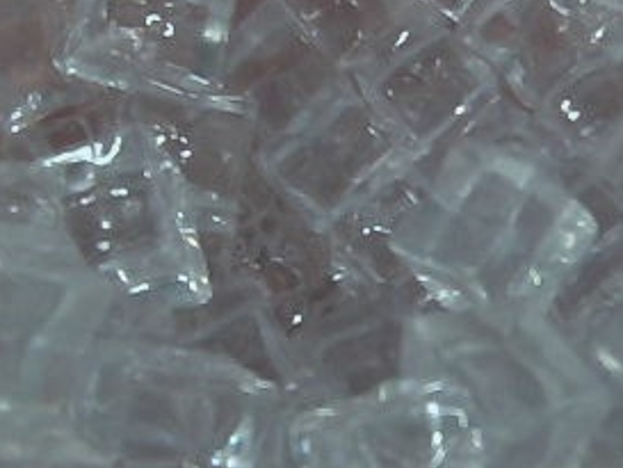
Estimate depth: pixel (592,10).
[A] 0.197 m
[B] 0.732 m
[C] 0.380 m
[A]
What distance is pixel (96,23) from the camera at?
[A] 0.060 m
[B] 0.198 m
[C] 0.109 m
[B]
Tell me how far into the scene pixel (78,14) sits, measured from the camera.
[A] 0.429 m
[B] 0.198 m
[B]
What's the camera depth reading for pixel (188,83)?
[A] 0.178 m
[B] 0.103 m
[A]
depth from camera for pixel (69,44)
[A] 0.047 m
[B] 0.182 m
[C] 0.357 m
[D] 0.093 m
[B]
